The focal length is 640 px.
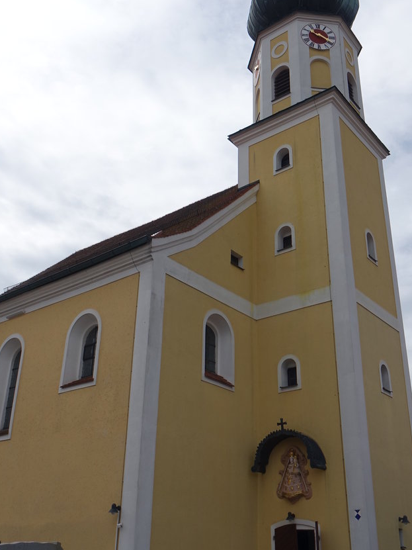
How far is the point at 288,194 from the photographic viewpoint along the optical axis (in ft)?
57.6

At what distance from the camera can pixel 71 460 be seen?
517 inches

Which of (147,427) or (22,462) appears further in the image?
(22,462)

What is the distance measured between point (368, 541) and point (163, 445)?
174 inches

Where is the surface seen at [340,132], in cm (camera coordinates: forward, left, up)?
(1782, -376, 396)

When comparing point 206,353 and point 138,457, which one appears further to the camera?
point 206,353

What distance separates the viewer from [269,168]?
18438 millimetres

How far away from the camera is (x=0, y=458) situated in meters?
15.0

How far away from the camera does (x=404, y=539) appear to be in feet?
46.0

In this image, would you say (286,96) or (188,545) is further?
(286,96)

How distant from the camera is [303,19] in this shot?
20563 mm

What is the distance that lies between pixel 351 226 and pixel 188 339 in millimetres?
5692

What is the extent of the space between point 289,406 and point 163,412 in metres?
3.65

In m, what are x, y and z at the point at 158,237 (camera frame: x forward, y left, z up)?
(13.68, 1.02, 0.81)

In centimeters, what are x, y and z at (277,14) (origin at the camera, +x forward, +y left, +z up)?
(2086, -233, 850)

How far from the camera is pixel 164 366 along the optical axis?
12852 mm

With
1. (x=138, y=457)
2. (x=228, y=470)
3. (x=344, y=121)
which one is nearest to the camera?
(x=138, y=457)

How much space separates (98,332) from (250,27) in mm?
12949

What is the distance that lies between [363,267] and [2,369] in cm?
976

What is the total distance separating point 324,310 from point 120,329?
4927 millimetres

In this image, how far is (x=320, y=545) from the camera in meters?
13.0

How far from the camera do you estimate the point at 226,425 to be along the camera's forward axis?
14136 millimetres

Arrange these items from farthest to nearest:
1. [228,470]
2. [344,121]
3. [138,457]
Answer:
[344,121]
[228,470]
[138,457]
